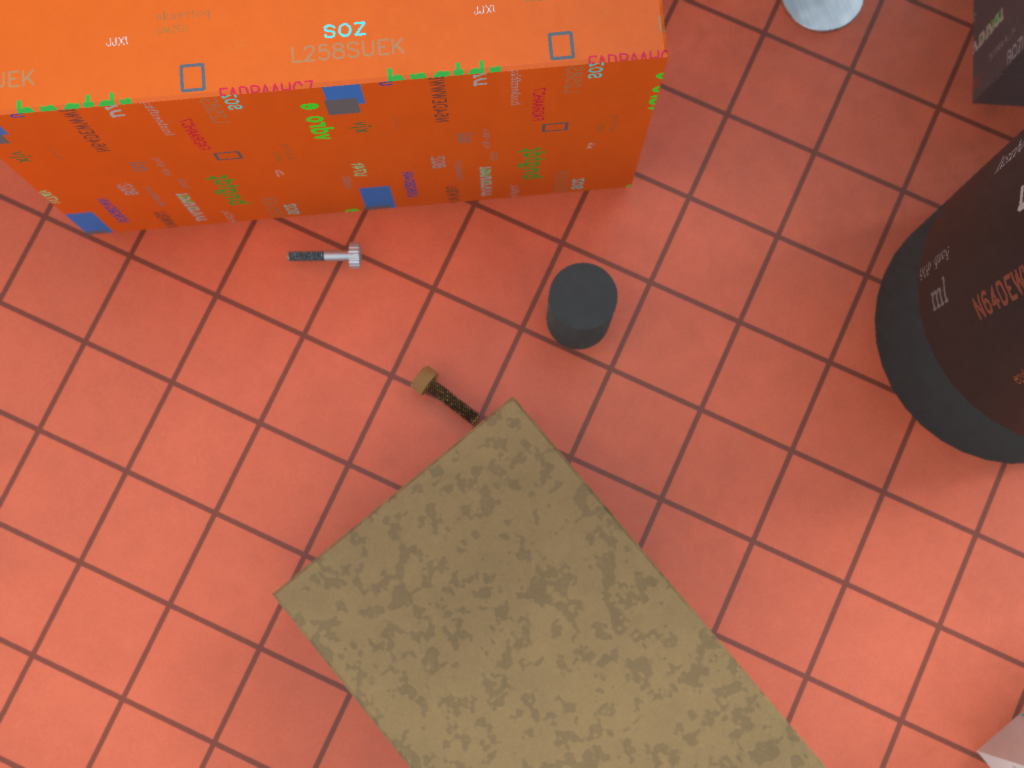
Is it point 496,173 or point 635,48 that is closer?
point 635,48

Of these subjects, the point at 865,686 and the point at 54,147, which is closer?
the point at 54,147

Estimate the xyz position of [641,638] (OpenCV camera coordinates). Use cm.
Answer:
(3.1, 6.1, 31.9)

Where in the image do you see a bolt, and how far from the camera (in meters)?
(331,255), 0.366 meters

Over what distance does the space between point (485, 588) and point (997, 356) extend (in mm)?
130

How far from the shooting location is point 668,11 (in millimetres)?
383

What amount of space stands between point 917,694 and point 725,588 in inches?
2.27

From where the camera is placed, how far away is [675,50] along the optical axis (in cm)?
38.1

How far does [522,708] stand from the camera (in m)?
0.316

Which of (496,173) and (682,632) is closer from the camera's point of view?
(682,632)

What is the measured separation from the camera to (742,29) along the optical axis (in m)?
0.382

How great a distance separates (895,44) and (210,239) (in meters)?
0.204

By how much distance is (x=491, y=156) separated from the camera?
0.338 meters

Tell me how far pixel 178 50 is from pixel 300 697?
17.0cm

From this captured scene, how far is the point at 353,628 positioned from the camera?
32.0cm

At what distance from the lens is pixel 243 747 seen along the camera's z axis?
1.146 ft

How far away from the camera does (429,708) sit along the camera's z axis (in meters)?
0.316

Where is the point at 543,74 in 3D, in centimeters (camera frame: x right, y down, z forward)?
(0.7, -6.7, 28.8)
